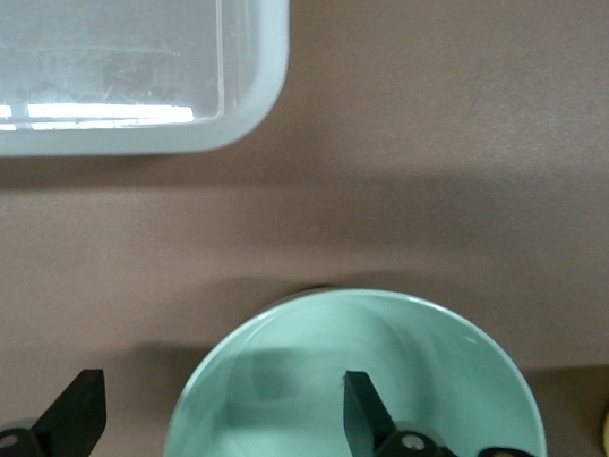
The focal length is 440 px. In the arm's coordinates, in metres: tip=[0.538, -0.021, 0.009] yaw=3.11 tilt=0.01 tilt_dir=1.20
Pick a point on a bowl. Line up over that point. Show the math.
Bowl: pixel (281, 432)
Going straight down, the gripper lands at: (225, 392)
Error right in the image ≈ 0.022 m
Error up in the image ≈ -0.019 m
Image right, in the arm's axes = (cos(yaw), sin(yaw)) = (cos(3.11), sin(3.11)) = (-1.000, 0.032)
Image up, in the arm's axes = (-sin(yaw), cos(yaw)) = (-0.032, -1.000)
Move = error right · image right + error up · image up = 0.022 · (-1.000, 0.032) + (-0.019) · (-0.032, -1.000) = (-0.021, 0.020) m
New position = tip + move = (0.538, -0.021) + (-0.021, 0.020) = (0.517, -0.001) m
Distance to move = √((-0.021)² + 0.020²) = 0.029 m
Lined up to begin with (within 0.02 m)? 0.029 ≥ 0.02, so no
